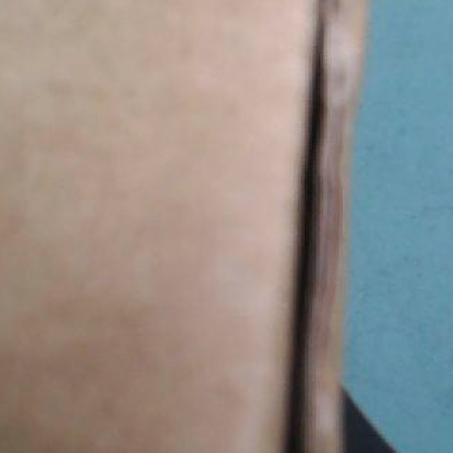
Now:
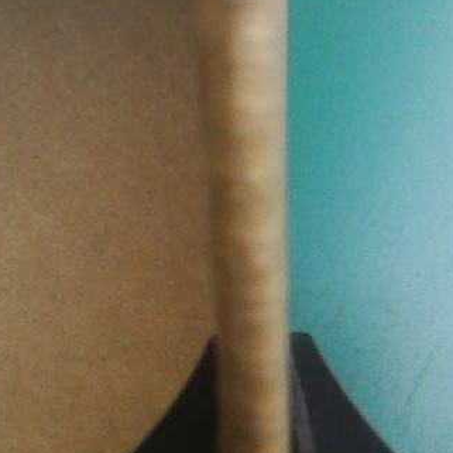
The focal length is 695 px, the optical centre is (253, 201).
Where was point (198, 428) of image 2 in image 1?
on the gripper
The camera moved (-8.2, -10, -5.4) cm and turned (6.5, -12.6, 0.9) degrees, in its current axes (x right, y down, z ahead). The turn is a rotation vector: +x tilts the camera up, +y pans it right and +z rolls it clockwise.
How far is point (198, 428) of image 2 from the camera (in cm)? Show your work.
In image 1: it moves with the camera, so can't triangulate
Depth ≈ 8.7 cm
